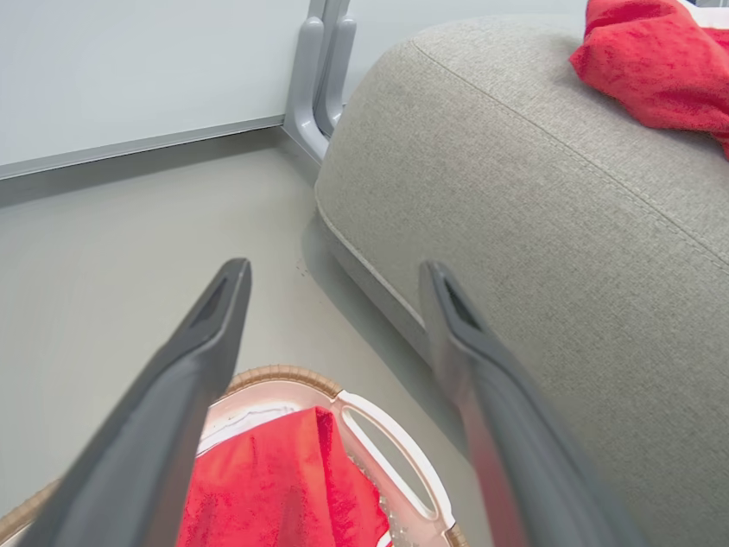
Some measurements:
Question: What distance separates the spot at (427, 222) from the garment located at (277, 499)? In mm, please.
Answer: ~252 millimetres

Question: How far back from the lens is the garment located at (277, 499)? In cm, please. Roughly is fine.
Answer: ~25 centimetres

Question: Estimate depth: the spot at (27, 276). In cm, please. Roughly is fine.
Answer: ~45 centimetres

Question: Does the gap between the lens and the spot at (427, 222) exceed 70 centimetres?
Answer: no

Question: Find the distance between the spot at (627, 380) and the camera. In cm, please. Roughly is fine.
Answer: ~32 centimetres

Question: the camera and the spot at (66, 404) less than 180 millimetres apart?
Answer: no

